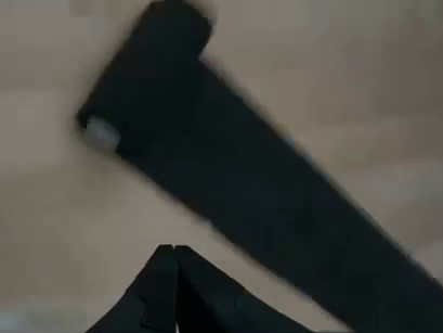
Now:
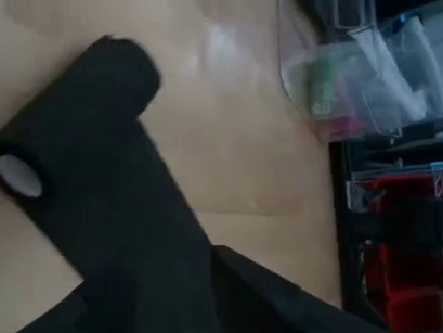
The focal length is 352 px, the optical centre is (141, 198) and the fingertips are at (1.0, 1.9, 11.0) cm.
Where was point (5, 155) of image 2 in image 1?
[91, 119]
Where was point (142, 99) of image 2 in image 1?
[198, 42]
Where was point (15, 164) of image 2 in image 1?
[100, 124]
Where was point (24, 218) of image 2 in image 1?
[121, 163]
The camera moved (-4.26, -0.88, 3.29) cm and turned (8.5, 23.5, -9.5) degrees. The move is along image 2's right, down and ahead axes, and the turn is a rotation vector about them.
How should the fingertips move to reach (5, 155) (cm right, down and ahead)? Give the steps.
In image 1: (91, 119)
Lens distortion: small
With the camera's turn undone = (91, 119) rotated by (-8.5, -23.5, 9.5) degrees = (-59, 144)
Parallax in x = -59 - 5 = -64 px
Pixels from centre = -59 - 141 = -200 px
Depth = (focal length × move right - pixels from centre × move ahead) / parallax = (352 × (-4.26) - (-200) × 3.29) / (-64) = (-1499.52 - (-658)) / (-64) = -841.52 / (-64) = 13.1 cm
Right of the camera = (x - centre x) × depth / focal length = (5 - 141) × 13.1 / 352 = -5.1 cm
Down from the camera = (y - centre y) × depth / focal length = (155 - 198) × 13.1 / 352 = -1.6 cm
Offset = (right, down, depth) - fingertips = (-5.1, -1.6, 13.1) - (1.0, 1.9, 11.0) = (-6.1, -3.5, 2.1) cm
Between the fingers? no
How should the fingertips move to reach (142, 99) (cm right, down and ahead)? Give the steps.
In image 1: (198, 42)
Lens distortion: small
With the camera's turn undone = (198, 42) rotated by (-8.5, -23.5, 9.5) degrees = (73, 100)
Parallax in x = 73 - 142 = -69 px
Pixels from centre = 73 - 141 = -68 px
Depth = (focal length × move right - pixels from centre × move ahead) / parallax = (352 × (-4.26) - (-68) × 3.29) / (-69) = (-1499.52 - (-223.72)) / (-69) = -1275.8 / (-69) = 18.5 cm
Right of the camera = (x - centre x) × depth / focal length = (142 - 141) × 18.5 / 352 = 0.1 cm
Down from the camera = (y - centre y) × depth / focal length = (99 - 198) × 18.5 / 352 = -5.2 cm
Offset = (right, down, depth) - fingertips = (0.1, -5.2, 18.5) - (1.0, 1.9, 11.0) = (-0.9, -7.1, 7.5) cm
Between the fingers? no
